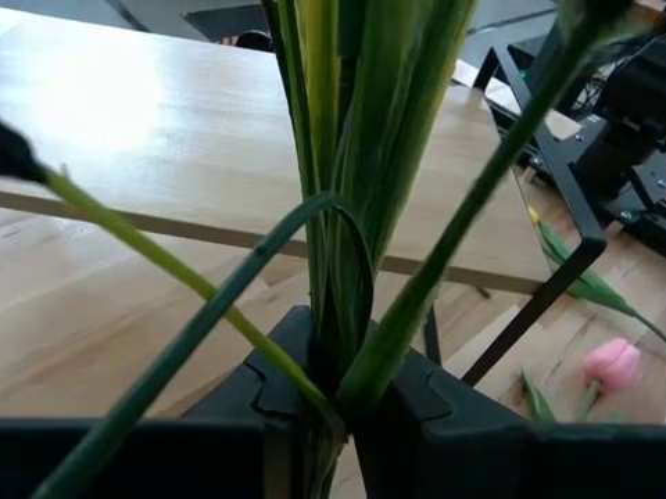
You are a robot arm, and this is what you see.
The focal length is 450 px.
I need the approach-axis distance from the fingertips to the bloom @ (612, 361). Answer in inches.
about 7.7 in
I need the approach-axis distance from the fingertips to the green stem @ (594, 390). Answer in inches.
about 7.5 in
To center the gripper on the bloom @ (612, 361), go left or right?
right
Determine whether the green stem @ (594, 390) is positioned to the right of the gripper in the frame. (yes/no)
yes
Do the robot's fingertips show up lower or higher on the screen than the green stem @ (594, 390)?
higher
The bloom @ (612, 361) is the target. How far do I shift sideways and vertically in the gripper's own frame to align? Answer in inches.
right: 9.3 in, down: 5.5 in
